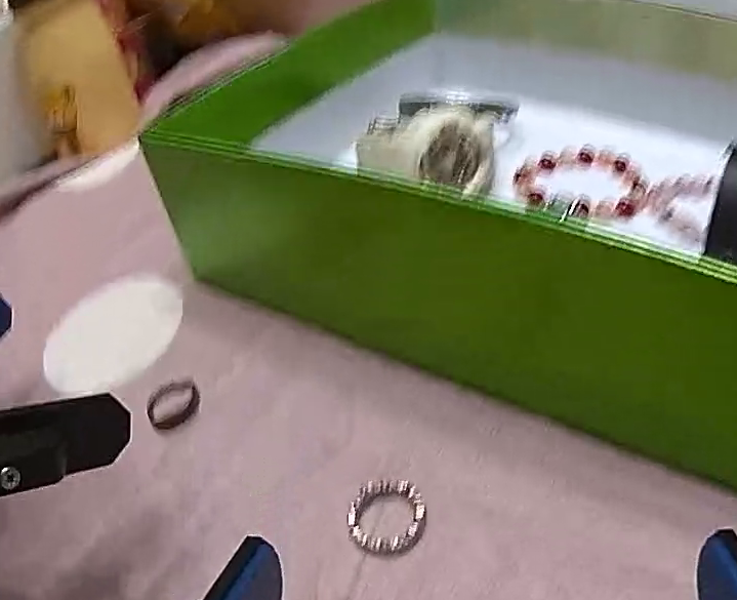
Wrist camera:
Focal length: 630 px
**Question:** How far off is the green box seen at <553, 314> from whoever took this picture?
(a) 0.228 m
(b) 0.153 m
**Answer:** b

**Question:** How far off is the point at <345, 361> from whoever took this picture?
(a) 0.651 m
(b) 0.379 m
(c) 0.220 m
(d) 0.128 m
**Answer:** c

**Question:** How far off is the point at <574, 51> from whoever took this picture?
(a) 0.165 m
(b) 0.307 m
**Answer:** b

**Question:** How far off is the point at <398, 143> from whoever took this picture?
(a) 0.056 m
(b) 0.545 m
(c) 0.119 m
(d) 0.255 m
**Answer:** d

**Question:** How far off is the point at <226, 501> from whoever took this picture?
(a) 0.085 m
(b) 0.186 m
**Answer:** b

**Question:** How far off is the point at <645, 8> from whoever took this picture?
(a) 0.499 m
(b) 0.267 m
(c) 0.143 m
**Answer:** b

